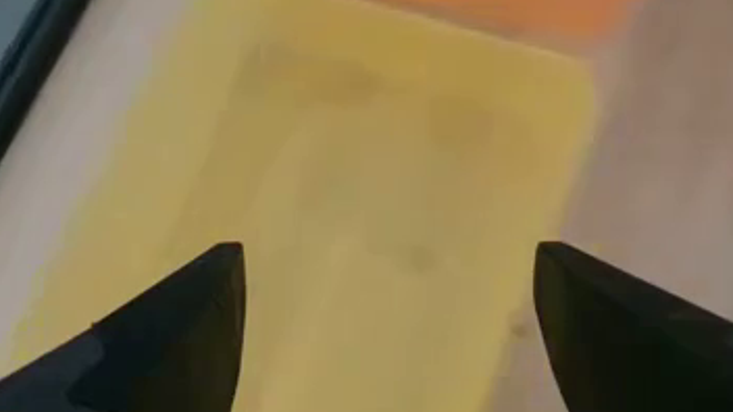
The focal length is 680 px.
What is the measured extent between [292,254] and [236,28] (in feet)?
0.425

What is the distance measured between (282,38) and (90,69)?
123 millimetres

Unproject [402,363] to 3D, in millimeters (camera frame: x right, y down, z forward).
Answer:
(16, 69, 307)

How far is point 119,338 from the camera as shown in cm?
7.3

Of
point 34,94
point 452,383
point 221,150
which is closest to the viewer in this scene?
point 452,383

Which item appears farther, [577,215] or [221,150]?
[221,150]

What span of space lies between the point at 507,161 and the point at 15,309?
0.267 metres

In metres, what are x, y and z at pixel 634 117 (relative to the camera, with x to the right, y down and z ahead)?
(0.122, -0.041, 0.312)

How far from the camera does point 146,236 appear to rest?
348 millimetres

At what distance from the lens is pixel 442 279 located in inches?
12.28

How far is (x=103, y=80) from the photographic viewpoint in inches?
14.91

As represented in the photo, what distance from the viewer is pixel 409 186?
0.326m

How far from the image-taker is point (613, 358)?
0.085 m

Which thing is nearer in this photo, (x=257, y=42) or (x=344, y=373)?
(x=344, y=373)

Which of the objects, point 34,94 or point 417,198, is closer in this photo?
point 417,198

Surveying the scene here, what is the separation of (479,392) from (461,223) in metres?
0.074

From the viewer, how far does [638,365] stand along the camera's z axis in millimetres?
80

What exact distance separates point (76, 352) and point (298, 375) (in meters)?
0.253

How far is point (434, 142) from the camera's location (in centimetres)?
32.8

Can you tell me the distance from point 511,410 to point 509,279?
2.17 inches

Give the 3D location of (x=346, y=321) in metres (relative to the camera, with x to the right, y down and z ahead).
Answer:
(-0.010, 0.053, 0.317)

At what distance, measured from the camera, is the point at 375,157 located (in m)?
0.333

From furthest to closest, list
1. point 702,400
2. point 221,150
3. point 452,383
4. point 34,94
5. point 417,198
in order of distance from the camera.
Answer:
point 34,94, point 221,150, point 417,198, point 452,383, point 702,400
